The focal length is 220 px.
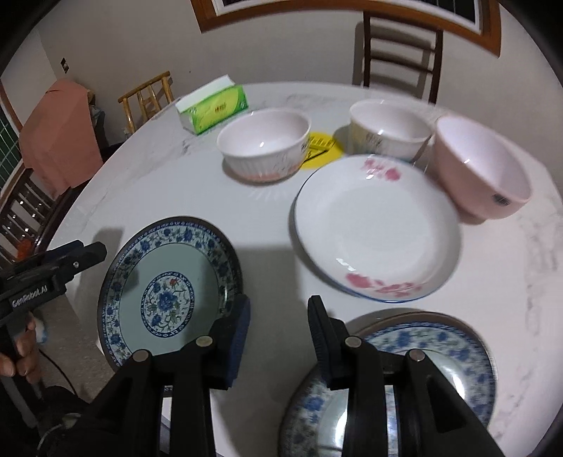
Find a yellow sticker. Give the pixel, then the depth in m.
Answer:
[320, 148], 0.291 m

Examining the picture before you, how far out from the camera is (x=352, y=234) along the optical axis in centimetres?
21.0

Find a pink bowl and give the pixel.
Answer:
[482, 169]

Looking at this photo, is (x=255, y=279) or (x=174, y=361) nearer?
(x=174, y=361)

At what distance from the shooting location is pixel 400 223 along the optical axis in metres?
0.21

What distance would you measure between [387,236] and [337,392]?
0.15m

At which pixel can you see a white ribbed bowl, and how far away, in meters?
[263, 144], 0.288 meters

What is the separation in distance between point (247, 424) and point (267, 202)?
0.763 feet

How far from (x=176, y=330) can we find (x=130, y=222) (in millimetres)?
207

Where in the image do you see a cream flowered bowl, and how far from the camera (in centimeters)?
[390, 130], 26.2 centimeters

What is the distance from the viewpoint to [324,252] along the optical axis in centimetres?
19.4

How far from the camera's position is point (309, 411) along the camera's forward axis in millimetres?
124

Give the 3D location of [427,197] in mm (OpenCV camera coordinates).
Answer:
(167, -52, 196)

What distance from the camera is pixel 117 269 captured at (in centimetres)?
21.8

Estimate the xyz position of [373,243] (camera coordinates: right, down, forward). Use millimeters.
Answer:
(95, 1, 200)

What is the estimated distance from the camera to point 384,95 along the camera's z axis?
38.1cm

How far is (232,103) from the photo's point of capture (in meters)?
0.38

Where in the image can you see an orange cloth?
(59, 133)

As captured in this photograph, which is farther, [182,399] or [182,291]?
[182,291]

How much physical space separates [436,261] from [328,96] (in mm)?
416

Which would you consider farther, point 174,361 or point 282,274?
point 282,274

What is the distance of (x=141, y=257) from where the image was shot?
0.23 m
